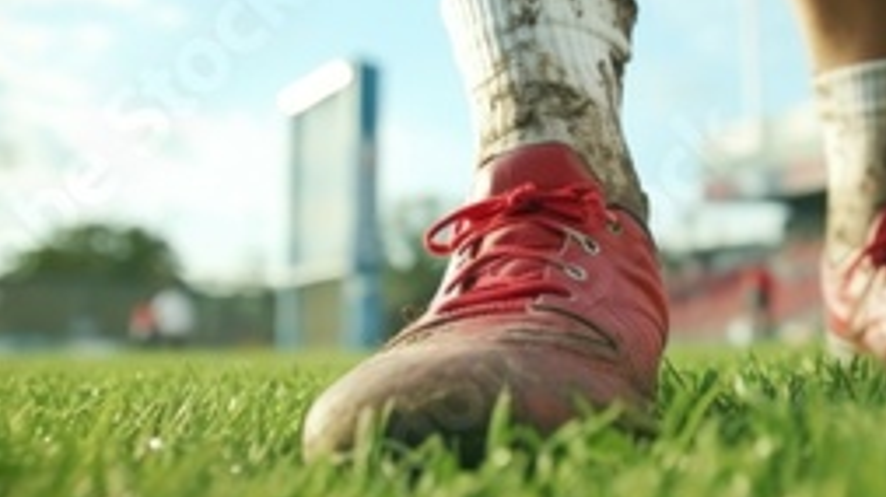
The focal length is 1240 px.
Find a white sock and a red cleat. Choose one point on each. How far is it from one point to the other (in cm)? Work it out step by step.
White sock: pixel (548, 64), depth: about 59.1 cm
Red cleat: pixel (516, 320), depth: about 52.3 cm
Gap across the image: about 11.7 cm
Depth gap = 59.1 - 52.3 = 6.8 cm
Straight-line distance = sqrt(gap across the image^2 + depth gap^2) = sqrt(11.7^2 + 6.8^2) = 13.5 cm
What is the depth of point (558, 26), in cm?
58.6
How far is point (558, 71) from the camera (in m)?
0.591
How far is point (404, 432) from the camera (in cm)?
44.5
